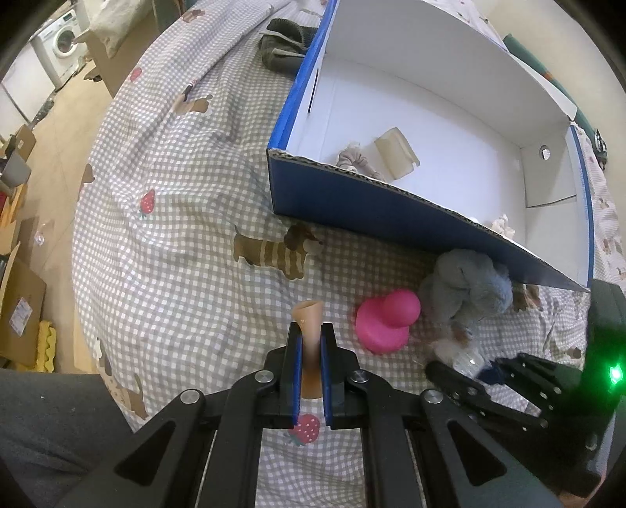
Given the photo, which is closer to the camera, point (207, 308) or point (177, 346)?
point (177, 346)

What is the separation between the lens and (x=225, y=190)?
184 millimetres

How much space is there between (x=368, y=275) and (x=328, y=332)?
0.295 feet

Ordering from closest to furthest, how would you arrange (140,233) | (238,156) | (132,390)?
(132,390) < (140,233) < (238,156)

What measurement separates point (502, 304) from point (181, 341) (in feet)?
0.721

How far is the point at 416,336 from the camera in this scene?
177 mm

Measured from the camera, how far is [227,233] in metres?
0.174

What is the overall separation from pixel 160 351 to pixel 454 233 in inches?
7.84

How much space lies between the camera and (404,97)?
216mm

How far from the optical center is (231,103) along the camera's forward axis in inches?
8.32

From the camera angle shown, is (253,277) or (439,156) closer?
(253,277)

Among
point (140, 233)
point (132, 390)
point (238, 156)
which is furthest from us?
point (238, 156)

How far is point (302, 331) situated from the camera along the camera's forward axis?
0.109 meters

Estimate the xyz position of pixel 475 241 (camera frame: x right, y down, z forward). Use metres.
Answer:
(0.097, -0.014, 0.117)

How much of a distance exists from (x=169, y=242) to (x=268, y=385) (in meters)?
0.148

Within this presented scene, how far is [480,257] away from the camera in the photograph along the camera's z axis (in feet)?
0.438

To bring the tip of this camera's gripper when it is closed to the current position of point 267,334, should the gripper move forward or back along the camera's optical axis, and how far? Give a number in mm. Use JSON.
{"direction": "forward", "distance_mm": 27}

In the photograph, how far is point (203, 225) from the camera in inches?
6.86

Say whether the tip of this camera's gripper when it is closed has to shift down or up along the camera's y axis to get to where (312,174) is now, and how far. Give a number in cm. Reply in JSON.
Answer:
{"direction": "up", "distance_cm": 7.2}

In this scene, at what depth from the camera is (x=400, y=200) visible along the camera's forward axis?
9.7cm

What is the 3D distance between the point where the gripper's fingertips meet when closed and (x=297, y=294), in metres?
0.048

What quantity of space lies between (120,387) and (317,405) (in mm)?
151

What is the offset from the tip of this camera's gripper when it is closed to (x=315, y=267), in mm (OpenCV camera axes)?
(4, -34, 54)

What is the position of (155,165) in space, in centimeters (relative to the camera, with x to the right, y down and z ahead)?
(-15.1, -9.8, 18.6)

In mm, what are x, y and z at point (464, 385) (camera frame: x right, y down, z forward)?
(102, 79, 121)

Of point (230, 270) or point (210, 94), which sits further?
point (210, 94)

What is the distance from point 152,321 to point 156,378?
1.63 inches
